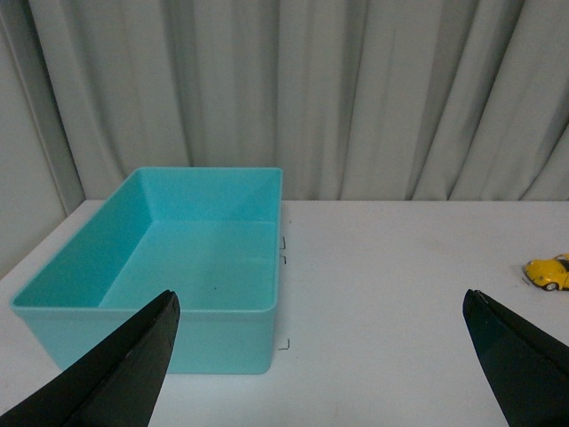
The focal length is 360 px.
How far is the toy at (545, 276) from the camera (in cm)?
51.6
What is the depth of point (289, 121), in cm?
57.5
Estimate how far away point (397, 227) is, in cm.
65.7
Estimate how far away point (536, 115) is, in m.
0.57
